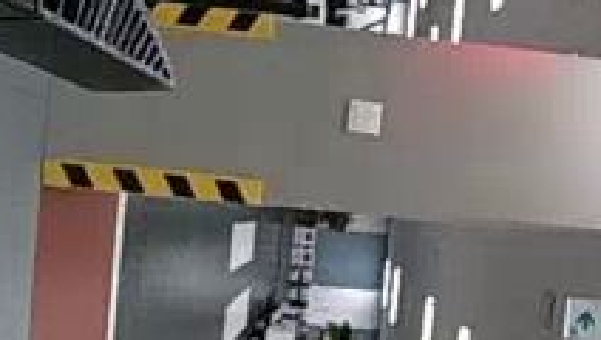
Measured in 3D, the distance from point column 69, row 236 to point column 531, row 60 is 2.1 m.
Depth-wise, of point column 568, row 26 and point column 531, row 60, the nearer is point column 531, row 60.
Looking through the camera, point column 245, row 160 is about 2.3 m away.
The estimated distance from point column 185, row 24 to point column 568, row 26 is 3.1 m.
